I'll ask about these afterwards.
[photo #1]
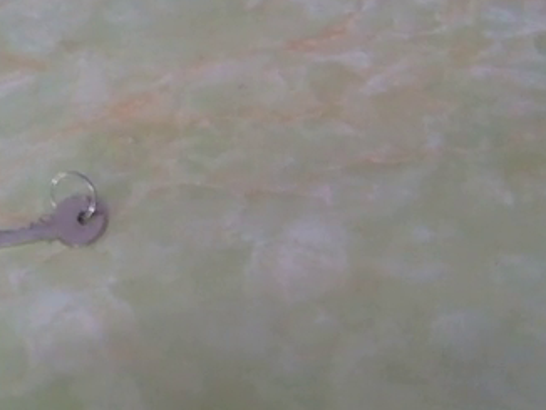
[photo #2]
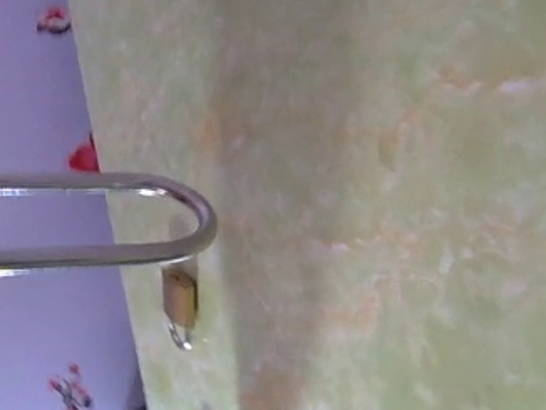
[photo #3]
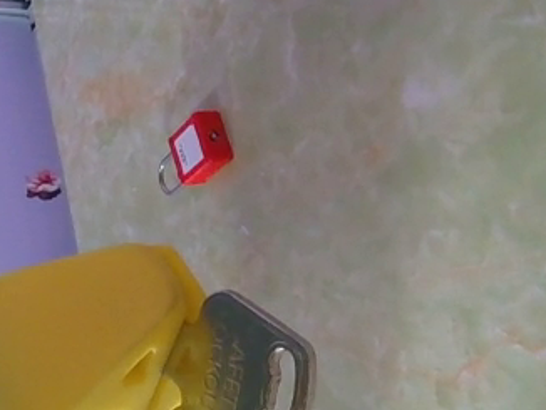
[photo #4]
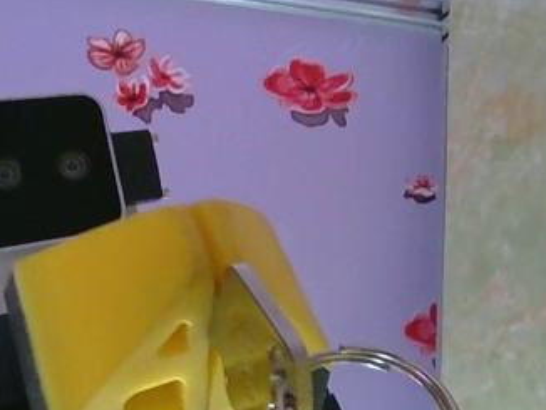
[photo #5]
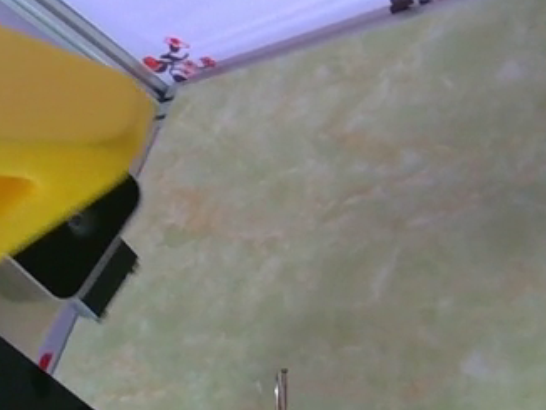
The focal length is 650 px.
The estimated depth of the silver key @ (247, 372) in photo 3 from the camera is 4.1 in.
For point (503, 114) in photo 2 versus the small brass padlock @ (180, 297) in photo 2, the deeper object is the small brass padlock @ (180, 297) in photo 2.
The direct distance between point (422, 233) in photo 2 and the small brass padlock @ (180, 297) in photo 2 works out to 11.4 in.
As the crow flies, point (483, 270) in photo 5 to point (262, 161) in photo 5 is 10.8 in.
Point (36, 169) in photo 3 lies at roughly 31.3 in from the camera.
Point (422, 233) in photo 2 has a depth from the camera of 13.2 in.
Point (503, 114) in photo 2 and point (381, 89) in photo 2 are 3.0 in apart.
